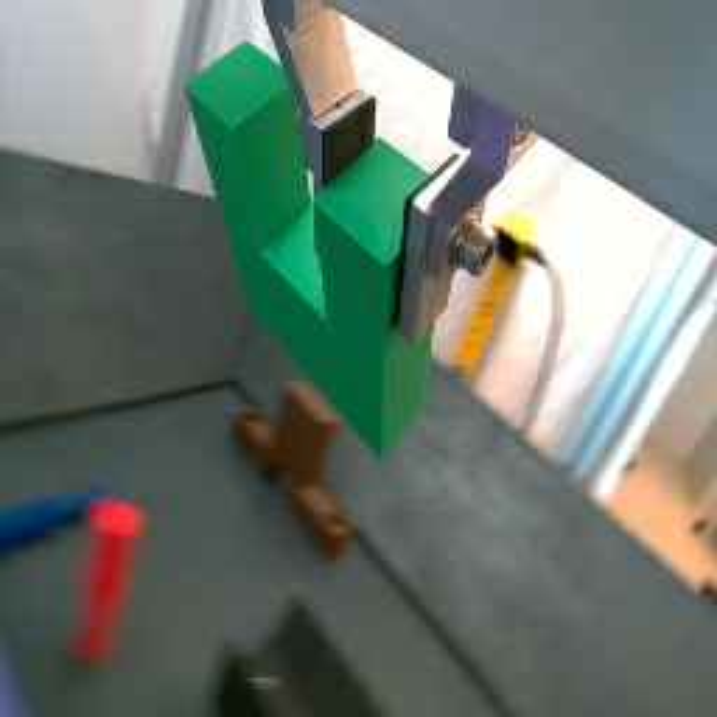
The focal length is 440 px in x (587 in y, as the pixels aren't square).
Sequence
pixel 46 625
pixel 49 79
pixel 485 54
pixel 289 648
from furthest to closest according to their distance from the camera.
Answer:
pixel 49 79 → pixel 289 648 → pixel 46 625 → pixel 485 54

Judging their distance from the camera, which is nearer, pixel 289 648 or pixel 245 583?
pixel 289 648

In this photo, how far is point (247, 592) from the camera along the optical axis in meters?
0.408

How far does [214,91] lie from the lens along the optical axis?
15.6cm

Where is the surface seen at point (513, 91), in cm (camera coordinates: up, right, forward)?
(3.1, 2.5, 6.7)

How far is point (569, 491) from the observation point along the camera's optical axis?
0.502 m

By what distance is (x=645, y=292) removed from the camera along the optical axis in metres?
0.518

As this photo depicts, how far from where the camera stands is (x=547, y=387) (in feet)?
1.966

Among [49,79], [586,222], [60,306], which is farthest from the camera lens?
[49,79]

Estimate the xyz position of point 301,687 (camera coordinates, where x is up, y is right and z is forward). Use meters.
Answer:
(-0.199, -0.040, 0.355)

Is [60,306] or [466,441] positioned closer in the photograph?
[60,306]

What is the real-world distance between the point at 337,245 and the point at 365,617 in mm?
386

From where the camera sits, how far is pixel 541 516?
1.633ft

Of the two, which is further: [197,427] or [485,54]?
[197,427]

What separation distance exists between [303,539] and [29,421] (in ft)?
0.952

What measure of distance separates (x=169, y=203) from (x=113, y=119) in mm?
523

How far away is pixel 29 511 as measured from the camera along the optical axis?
345 millimetres

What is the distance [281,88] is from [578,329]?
1.750 ft

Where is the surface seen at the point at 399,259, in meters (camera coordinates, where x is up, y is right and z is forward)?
(0.021, 0.014, 0.122)

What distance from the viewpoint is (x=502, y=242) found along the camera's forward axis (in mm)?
564

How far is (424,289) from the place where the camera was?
0.121 m

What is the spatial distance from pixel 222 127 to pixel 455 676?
0.446 meters

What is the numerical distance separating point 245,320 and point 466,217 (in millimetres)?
582
